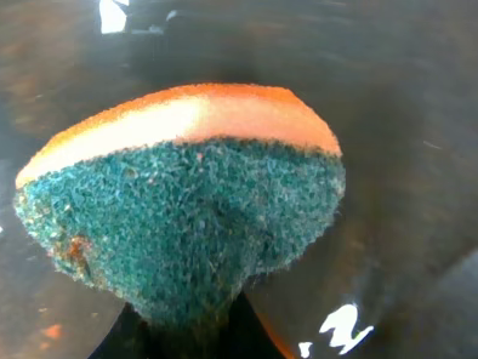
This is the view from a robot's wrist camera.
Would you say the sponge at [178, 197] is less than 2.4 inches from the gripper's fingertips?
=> Yes
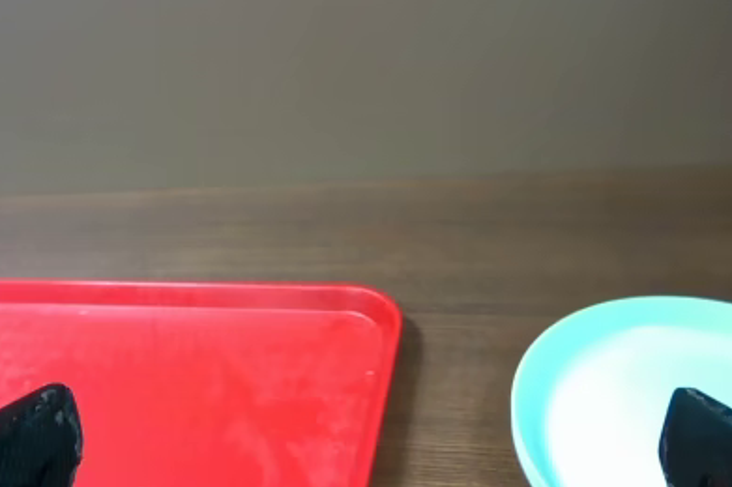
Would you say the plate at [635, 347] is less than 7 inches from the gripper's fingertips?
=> No
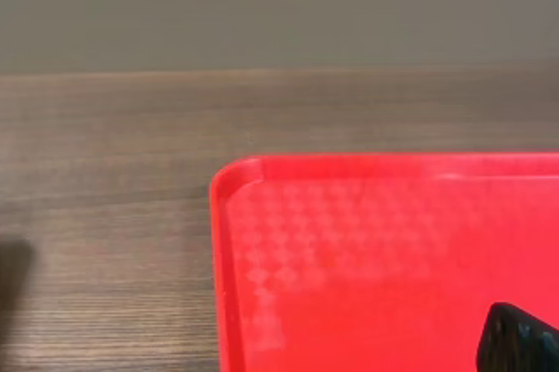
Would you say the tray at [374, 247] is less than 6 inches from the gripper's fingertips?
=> No
